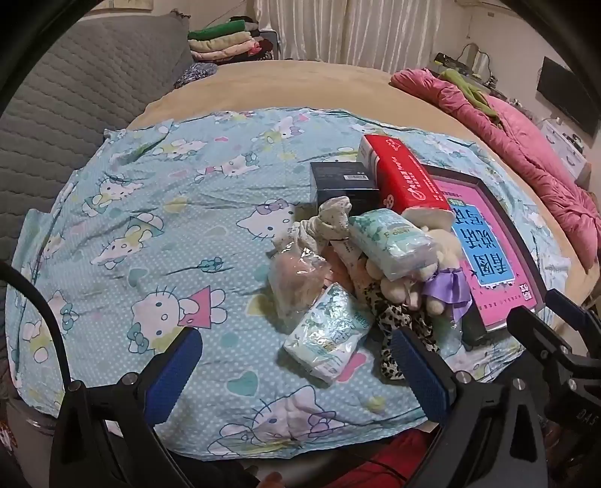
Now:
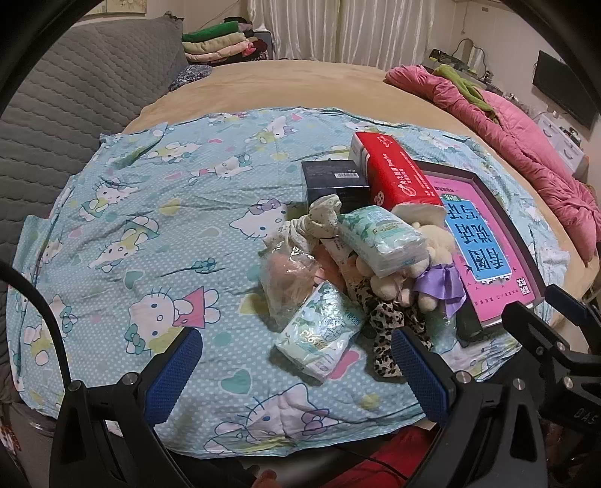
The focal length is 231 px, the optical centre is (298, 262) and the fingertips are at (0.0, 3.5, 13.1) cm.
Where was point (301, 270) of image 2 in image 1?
[312, 272]
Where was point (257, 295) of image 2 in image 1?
[264, 296]
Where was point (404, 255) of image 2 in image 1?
[415, 259]
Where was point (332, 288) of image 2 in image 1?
[342, 290]
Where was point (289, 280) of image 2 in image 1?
[299, 282]
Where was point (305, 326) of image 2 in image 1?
[314, 327]
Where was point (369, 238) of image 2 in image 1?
[381, 241]
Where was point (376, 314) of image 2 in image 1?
[386, 316]
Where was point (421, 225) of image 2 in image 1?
[430, 229]
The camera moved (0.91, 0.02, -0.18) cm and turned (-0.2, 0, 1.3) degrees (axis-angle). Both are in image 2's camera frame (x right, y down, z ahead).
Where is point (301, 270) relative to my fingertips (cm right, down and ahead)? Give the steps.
Same point in image 1: (312, 272)
Lens distortion: small
Without the rotation = (312, 272) rotated by (0.2, 0, -1.3) degrees = (312, 271)
Parallax in x = 312 − 301 = 11 px
Pixels from centre = 312 − 298 = 14 px
Depth = (focal length × move right − pixels from centre × move ahead) ÷ parallax = (231 × 0.91 − 14 × (-0.18)) ÷ 11 = (210.21 − (-2.52)) ÷ 11 = 212.73 ÷ 11 = 19.3 cm
Right of the camera = (x − centre x) × depth ÷ focal length = (301 − 298) × 19.3 ÷ 231 = 0.3 cm
Down from the camera = (y − centre y) × depth ÷ focal length = (270 − 262) × 19.3 ÷ 231 = 0.7 cm
From the fingertips = (right, down, depth) − fingertips = (0.3, 0.7, 19.3) − (0.0, 3.5, 13.1) = (0.3, -2.8, 6.2) cm
Is that point where the fingertips would close? no
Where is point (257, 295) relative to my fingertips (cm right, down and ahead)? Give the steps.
Same point in image 1: (264, 296)
Lens distortion: small
Without the rotation = (264, 296) rotated by (0.2, 0, -1.3) degrees = (265, 296)
Parallax in x = 265 − 257 = 8 px, too small to triangulate
Estimated depth ≈ 23.6 cm
Right of the camera = (x − centre x) × depth ÷ focal length = (257 − 298) × 23.6 ÷ 231 = -4.2 cm
Down from the camera = (y − centre y) × depth ÷ focal length = (295 − 262) × 23.6 ÷ 231 = 3.4 cm
From the fingertips = (right, down, depth) − fingertips = (-4.2, 3.4, 23.6) − (0.0, 3.5, 13.1) = (-4.2, -0.1, 10.5) cm
Is that point where the fingertips would close? no
